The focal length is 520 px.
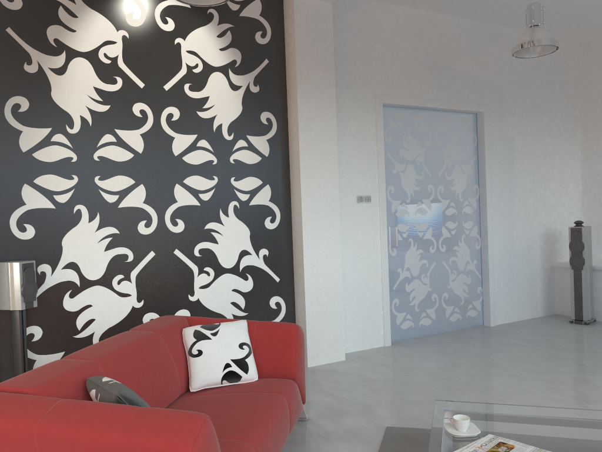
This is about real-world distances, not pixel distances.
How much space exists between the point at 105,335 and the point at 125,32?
2.38 meters

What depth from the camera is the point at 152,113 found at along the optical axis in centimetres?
422

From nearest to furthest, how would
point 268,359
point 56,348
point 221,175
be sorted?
point 268,359 < point 56,348 < point 221,175

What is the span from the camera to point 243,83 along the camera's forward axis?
4.60m

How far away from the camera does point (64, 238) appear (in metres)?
3.91

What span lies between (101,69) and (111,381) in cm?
279

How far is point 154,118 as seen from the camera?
4.23 metres

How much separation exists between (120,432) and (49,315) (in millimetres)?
2480

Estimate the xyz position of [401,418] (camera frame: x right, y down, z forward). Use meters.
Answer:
(0.66, 1.26, 3.43)

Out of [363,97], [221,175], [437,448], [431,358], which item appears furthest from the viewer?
[363,97]

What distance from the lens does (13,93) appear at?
375 centimetres

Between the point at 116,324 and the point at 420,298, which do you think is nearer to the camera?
the point at 116,324

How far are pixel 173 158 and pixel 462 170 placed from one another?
3.34m

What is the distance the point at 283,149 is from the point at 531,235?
3.47 m

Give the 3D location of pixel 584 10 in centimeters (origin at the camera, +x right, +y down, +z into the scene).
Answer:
(313, -237, 576)

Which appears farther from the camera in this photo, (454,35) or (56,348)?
(454,35)

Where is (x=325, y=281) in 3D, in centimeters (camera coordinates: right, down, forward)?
(23, 50, 476)

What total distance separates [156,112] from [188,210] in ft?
2.76

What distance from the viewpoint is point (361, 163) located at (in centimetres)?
519

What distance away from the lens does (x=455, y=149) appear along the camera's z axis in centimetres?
591

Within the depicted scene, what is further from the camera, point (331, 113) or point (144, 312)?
point (331, 113)

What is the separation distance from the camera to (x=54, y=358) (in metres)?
3.87

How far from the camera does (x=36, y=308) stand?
382 centimetres
